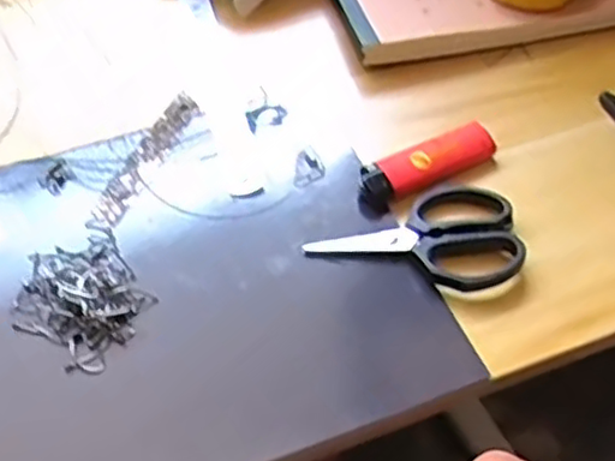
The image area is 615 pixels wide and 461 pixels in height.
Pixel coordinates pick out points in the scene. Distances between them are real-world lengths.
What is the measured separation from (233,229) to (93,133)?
104 millimetres

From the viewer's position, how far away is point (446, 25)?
447 millimetres

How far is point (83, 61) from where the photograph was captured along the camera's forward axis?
0.460 meters

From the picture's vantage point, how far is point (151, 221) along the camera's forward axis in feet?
1.249

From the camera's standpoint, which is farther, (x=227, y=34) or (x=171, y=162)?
(x=227, y=34)

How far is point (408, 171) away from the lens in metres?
0.391

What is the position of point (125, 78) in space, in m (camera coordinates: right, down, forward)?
(-0.106, -0.088, 0.448)

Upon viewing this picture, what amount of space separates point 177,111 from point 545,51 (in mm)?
219

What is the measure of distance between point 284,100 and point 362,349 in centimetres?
15.7

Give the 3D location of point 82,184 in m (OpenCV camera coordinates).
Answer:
(-0.116, -0.024, 0.395)

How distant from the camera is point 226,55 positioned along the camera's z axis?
1.513ft

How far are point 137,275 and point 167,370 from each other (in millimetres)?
49

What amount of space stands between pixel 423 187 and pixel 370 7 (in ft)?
0.427

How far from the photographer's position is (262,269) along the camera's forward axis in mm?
365

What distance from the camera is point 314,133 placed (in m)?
0.419

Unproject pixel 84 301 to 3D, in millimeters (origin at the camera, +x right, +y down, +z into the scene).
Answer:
(-98, 31, 333)

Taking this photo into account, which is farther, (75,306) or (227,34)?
(227,34)

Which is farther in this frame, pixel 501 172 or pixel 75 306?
pixel 501 172

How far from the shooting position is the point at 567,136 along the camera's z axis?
0.427 meters

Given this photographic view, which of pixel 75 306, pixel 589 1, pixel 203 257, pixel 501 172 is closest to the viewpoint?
pixel 75 306

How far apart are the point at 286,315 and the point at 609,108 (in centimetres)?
21.8

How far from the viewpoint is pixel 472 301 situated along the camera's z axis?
0.354 m

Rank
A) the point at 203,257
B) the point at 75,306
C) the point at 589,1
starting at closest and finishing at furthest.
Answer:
the point at 75,306 < the point at 203,257 < the point at 589,1
